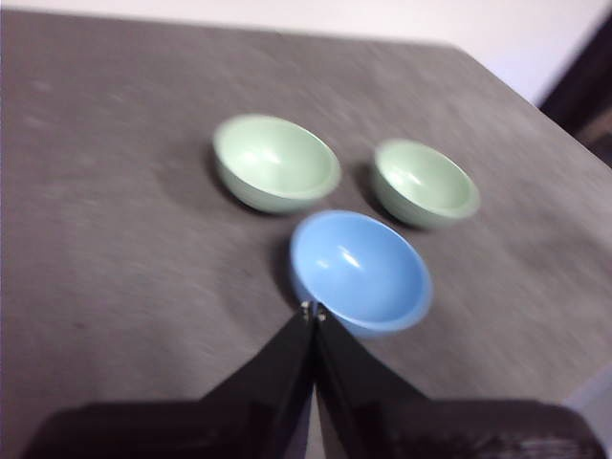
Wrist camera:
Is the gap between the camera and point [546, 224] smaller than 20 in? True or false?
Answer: false
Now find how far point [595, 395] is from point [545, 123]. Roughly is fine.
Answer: 27 in
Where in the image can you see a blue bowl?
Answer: [360, 270]
